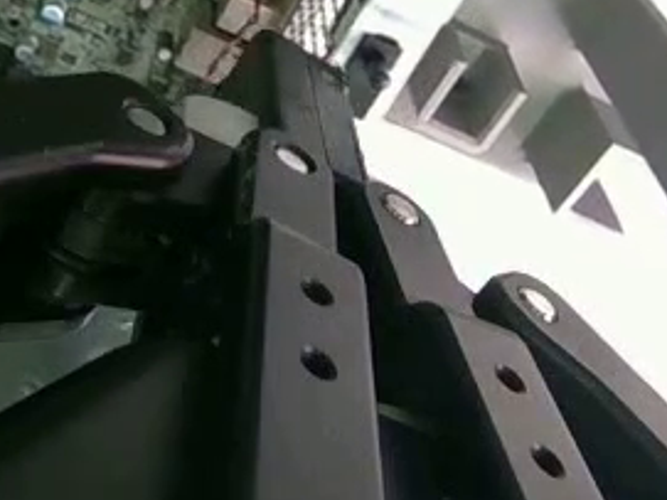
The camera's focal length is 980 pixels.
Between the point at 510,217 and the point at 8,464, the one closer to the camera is the point at 8,464.
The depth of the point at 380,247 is 11.7cm.
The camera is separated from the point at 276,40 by 15.7cm.
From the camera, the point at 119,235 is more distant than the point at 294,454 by 3.2cm.
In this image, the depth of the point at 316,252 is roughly 10.0cm.
